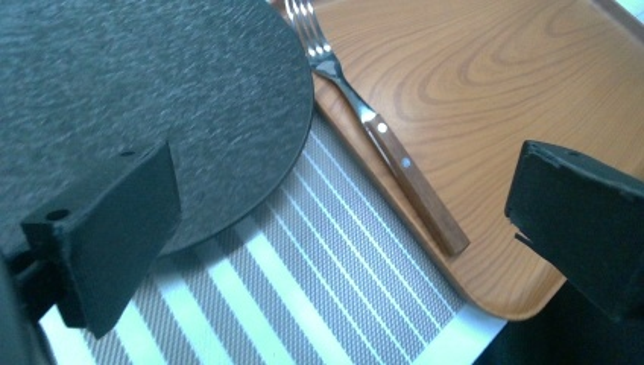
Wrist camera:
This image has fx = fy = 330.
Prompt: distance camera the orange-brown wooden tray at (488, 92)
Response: In camera coordinates, the orange-brown wooden tray at (488, 92) has a depth of 26.1 centimeters.

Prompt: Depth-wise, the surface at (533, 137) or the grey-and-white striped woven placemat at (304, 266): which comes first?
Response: Of the surface at (533, 137) and the grey-and-white striped woven placemat at (304, 266), the shallower in depth is the grey-and-white striped woven placemat at (304, 266).

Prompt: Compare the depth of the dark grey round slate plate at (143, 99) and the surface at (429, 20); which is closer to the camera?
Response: Of the dark grey round slate plate at (143, 99) and the surface at (429, 20), the lower depth value goes to the dark grey round slate plate at (143, 99).

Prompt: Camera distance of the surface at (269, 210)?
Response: Seen from the camera, the surface at (269, 210) lies at a depth of 18.6 centimeters.

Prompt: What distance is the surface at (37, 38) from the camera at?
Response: The surface at (37, 38) has a depth from the camera of 18.4 centimeters.

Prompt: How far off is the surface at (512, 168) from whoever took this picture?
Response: In camera coordinates, the surface at (512, 168) has a depth of 23.4 centimeters.

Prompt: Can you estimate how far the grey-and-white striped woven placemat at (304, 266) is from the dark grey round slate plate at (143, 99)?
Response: A string stretched from the dark grey round slate plate at (143, 99) to the grey-and-white striped woven placemat at (304, 266) would measure 13.1 centimeters.

